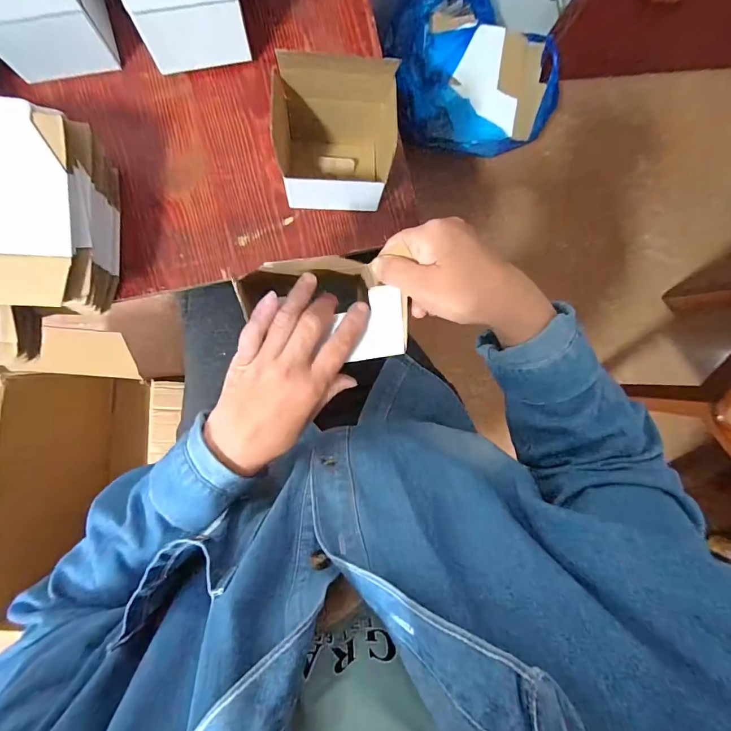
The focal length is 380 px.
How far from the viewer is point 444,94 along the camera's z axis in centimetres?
81.8

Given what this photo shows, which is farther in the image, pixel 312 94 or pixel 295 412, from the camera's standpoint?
pixel 312 94

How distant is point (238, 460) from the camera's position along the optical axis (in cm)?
29.5

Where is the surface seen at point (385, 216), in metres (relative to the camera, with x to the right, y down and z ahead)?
(0.027, -0.205, 0.519)

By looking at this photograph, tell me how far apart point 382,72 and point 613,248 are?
1.018 meters

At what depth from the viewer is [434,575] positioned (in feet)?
0.705

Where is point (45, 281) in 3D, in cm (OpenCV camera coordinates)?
(-36.0, -9.5, 42.6)

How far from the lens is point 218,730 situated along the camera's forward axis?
0.154m

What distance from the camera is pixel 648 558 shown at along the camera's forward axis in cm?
19.4

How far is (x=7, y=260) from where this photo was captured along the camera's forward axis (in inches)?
15.59

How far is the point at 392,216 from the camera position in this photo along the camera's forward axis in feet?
1.706

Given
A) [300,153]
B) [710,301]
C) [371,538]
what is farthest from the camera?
[710,301]

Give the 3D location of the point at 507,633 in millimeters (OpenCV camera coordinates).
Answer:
(70, 133, 188)

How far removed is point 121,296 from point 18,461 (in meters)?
0.456

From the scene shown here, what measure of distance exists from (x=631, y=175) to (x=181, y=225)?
4.453 feet

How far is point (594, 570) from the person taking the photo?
200 mm

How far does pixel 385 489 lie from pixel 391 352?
0.410ft

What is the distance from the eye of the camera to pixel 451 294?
0.278m

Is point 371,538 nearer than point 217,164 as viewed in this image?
Yes

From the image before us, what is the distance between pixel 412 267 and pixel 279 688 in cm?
26.5

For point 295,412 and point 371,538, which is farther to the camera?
point 295,412

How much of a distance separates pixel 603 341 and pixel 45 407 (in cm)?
146.6

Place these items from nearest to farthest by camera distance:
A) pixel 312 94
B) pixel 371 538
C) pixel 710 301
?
pixel 371 538 → pixel 312 94 → pixel 710 301
